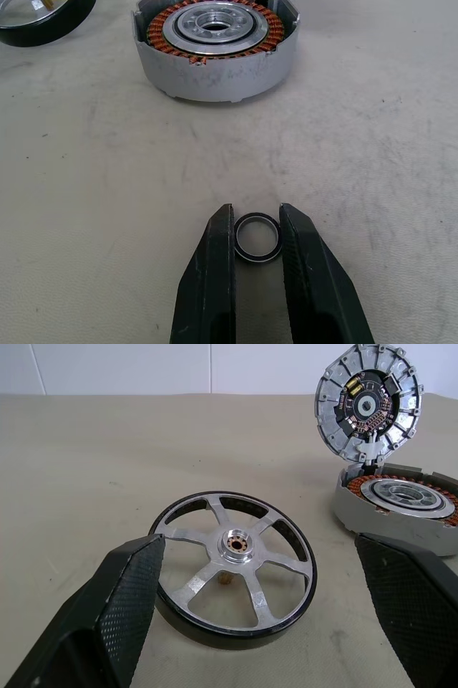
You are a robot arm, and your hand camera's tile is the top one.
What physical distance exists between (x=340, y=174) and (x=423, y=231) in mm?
37

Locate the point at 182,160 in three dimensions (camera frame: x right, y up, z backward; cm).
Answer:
(-1.9, 0.5, -12.6)

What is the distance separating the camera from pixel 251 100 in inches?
5.93

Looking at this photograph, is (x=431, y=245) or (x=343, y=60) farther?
(x=343, y=60)

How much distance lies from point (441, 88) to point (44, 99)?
220mm

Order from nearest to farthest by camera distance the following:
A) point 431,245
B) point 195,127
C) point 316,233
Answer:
point 316,233 < point 431,245 < point 195,127

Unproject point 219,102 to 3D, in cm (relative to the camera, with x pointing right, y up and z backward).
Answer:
(-0.3, 3.6, -15.0)

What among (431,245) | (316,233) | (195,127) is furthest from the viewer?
(195,127)

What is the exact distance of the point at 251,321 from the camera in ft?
0.290

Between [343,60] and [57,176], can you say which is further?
[343,60]

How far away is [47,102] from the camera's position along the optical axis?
0.151m

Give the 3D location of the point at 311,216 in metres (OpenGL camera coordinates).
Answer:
(0.034, -0.018, -0.110)

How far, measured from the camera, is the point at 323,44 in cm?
18.4

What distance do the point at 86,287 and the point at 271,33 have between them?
0.148m

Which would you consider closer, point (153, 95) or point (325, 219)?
point (325, 219)

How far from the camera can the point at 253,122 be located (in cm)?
14.1

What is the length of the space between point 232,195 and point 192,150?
0.030 meters

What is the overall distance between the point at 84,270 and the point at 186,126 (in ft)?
0.251

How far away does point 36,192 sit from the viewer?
11.7 cm

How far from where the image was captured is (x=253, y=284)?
0.095 meters

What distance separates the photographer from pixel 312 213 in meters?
0.111

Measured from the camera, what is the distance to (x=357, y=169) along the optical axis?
0.404 ft

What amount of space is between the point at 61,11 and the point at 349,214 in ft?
0.668
